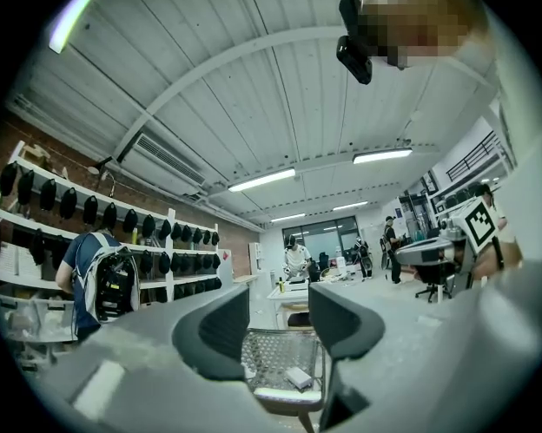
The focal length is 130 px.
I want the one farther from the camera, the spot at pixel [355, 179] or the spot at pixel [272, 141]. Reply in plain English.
The spot at pixel [355, 179] is deeper.

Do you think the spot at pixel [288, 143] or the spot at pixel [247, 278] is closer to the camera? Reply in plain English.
The spot at pixel [288, 143] is closest.

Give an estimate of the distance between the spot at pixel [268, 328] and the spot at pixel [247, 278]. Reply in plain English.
approx 1.90 m

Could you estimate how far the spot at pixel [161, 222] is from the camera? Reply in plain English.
1.54 m or so.

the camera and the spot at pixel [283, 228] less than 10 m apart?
Yes

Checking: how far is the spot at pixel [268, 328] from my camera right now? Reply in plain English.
That's 1.85 m.

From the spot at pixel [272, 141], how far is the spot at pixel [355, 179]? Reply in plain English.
Somewhere around 2.51 m.

